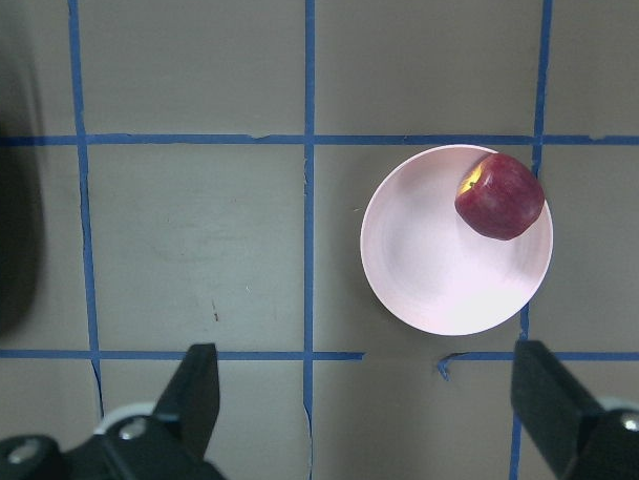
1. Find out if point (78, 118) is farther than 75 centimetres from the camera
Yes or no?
no
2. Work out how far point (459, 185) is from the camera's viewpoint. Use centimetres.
About 51.0 centimetres.
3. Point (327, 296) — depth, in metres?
Its depth is about 0.537 metres.
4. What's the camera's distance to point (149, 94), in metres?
It's 0.507 metres away.
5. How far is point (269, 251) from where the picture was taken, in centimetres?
Roughly 53.0 centimetres from the viewpoint.
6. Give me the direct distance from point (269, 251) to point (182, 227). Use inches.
It's about 3.8 inches.
